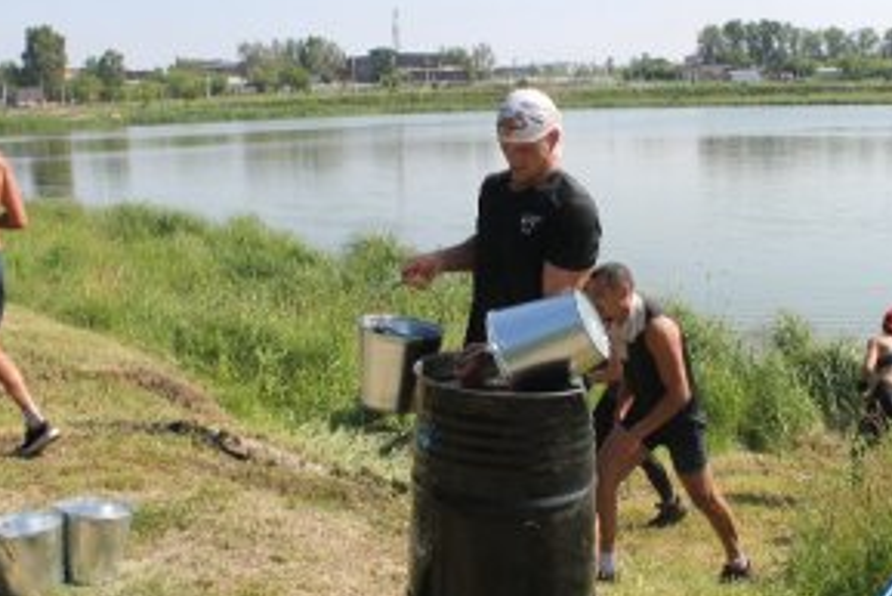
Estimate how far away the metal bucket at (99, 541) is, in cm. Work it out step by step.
Edges: (94, 497), (94, 584)
Actual size ≈ 33.3 cm
Size in pixels = 584 − 497 = 87 px
Focal length ≈ 1260 px
Distance = focal length × actual size ÷ size in pixels = 1260 × 33.3 ÷ 87 = 482.3 cm
